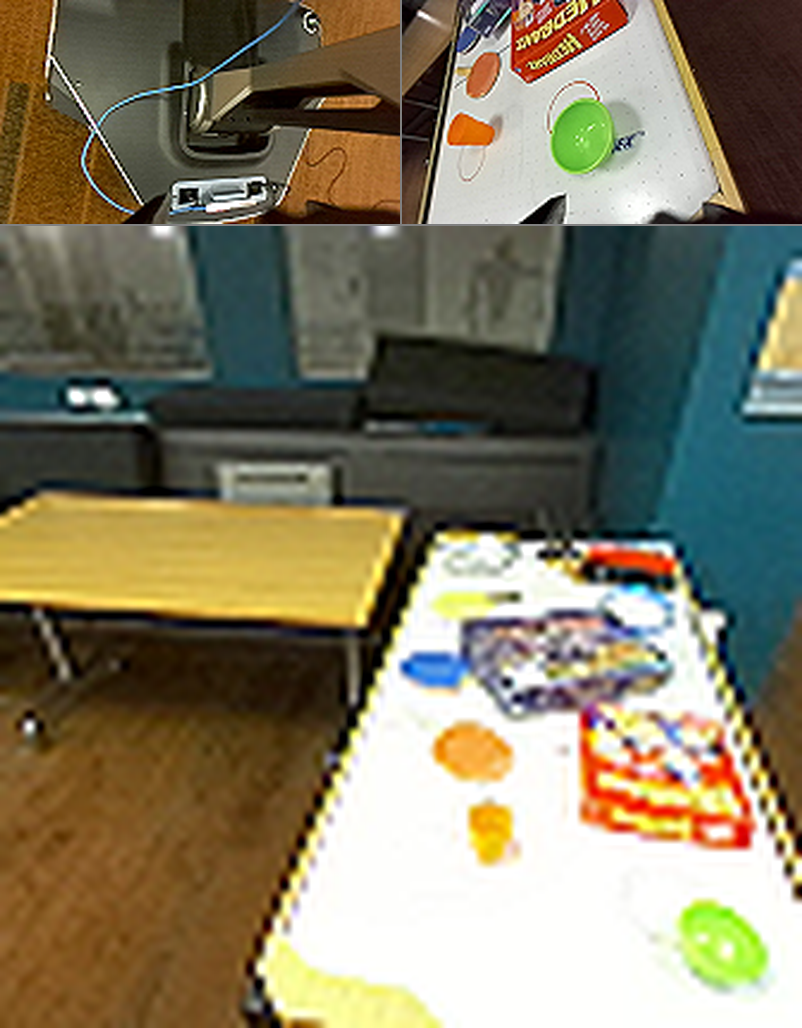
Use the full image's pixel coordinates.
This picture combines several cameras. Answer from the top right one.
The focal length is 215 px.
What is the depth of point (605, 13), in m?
0.361
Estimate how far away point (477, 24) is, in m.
0.615
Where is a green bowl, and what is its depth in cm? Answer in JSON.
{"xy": [581, 137], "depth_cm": 34.6}
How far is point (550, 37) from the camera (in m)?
0.407
